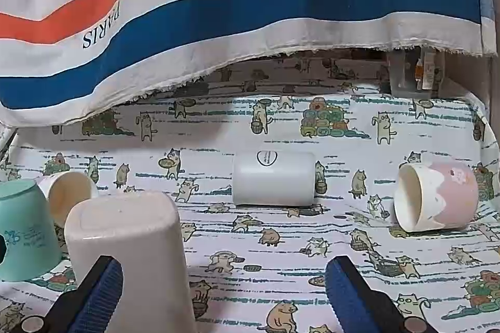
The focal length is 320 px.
1. Tell me how wide the white cylindrical cup located at (273, 177) is.
roughly 7.7 centimetres
2. Guess the length of the white cylindrical cup located at (273, 177).
roughly 11.1 centimetres
3. Depth-wise, which is further back, the cat-print cloth or the white cylindrical cup located at (273, 177)?
the white cylindrical cup
4. Give me the depth of the cream cup located at (134, 283).
roughly 15.4 centimetres
